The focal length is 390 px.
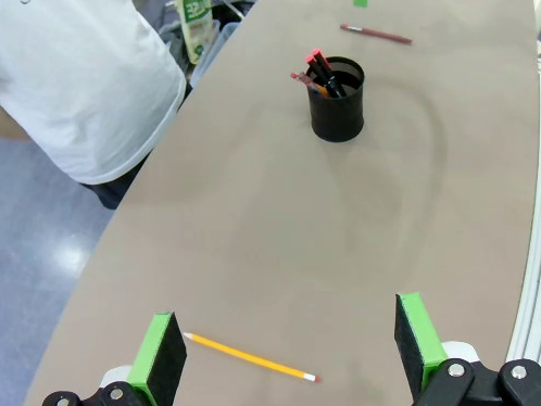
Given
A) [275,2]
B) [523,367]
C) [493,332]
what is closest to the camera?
[523,367]

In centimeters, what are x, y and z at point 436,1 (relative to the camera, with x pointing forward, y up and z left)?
(70.9, 42.8, -34.8)

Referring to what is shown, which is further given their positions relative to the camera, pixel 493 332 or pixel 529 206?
pixel 529 206

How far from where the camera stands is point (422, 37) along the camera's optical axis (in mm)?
665

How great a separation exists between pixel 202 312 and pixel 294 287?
12.7 centimetres

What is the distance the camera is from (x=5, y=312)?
165.4 centimetres

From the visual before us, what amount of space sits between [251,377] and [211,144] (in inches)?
14.30

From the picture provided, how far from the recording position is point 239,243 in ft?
1.782

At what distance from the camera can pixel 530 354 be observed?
501 mm

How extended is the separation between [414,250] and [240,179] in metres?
0.271

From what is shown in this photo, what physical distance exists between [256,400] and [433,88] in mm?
548

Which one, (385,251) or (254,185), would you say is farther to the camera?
(254,185)

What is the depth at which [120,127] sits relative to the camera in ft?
2.451

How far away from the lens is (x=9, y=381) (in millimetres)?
1480

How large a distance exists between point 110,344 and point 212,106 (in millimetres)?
423

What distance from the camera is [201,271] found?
534 millimetres

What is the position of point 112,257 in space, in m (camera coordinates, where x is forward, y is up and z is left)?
(0.570, -0.084, 0.243)

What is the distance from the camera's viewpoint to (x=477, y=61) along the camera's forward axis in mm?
617

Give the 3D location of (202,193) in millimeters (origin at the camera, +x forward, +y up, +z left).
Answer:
(592, 14, 103)

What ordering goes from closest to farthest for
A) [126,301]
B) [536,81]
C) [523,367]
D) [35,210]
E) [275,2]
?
[523,367]
[126,301]
[536,81]
[275,2]
[35,210]

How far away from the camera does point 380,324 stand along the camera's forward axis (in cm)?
45.7

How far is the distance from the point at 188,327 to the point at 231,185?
0.715 feet
